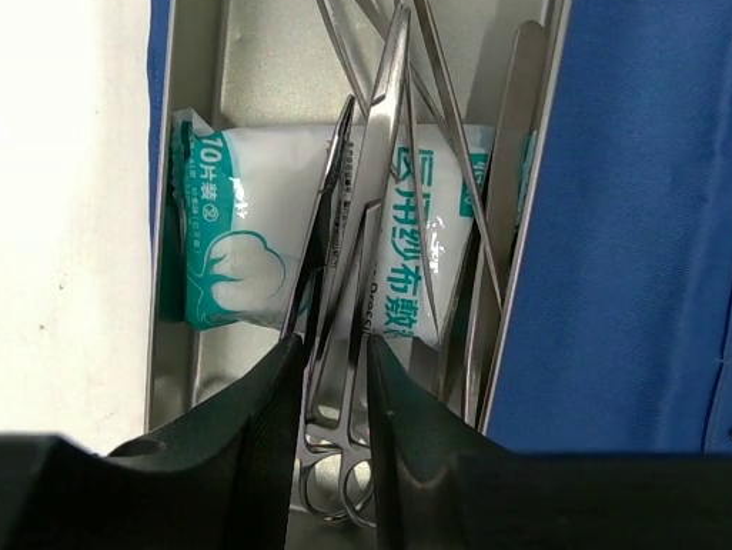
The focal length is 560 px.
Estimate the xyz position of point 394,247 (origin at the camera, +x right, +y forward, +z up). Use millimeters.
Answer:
(7, 142, 7)

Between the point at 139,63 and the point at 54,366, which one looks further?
the point at 54,366

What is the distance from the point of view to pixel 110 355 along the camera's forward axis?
17.7cm

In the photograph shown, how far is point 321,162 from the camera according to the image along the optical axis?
138mm

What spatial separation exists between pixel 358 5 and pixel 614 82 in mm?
70

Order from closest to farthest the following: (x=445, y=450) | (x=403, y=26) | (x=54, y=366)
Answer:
1. (x=445, y=450)
2. (x=403, y=26)
3. (x=54, y=366)

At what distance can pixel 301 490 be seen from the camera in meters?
0.169

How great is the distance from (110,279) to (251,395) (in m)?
0.093

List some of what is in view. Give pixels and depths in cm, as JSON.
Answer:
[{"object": "crinkled white-green packet", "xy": [237, 249], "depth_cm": 13.9}, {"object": "shallow rectangular steel tray", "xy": [194, 49], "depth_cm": 14.7}]

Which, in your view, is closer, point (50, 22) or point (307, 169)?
point (307, 169)

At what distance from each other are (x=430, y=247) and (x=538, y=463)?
0.346 ft

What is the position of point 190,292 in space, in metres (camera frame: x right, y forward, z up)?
(-0.046, 0.146, -0.005)

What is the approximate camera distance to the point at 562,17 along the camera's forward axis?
140 mm

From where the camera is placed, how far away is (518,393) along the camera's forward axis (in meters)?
0.162

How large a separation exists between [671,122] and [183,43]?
0.128 meters

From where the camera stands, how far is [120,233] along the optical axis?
0.555 ft

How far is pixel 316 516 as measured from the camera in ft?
0.562

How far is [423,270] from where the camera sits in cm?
14.3
